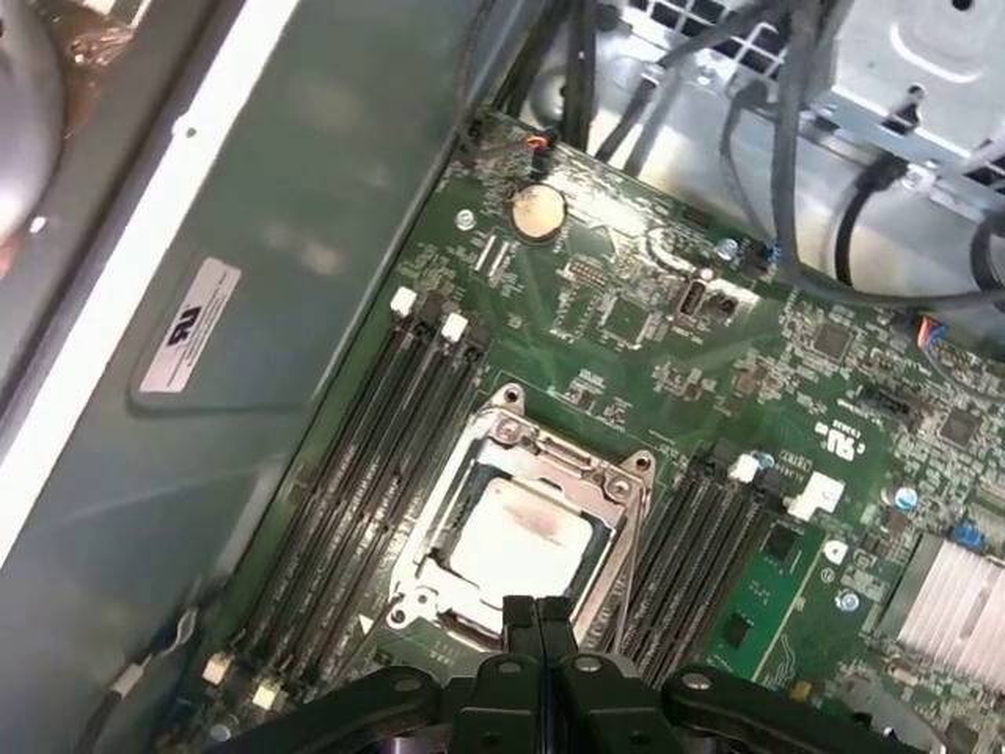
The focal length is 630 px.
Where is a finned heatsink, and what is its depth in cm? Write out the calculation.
Position in the image: (946, 589)
Endpoints: (939, 664), (985, 559)
Apparent size = √((985 - 939)² + (664 - 559)²) = 115 px
True size ≈ 4.2 cm
Depth = focal length · true size / apparent size = 630 · 4.2 / 115 = 23.0 cm
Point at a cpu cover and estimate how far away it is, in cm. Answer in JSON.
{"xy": [553, 456], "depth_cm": 23.1}
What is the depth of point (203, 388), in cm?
14.6
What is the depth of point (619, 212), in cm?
23.9
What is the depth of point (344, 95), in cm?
14.3
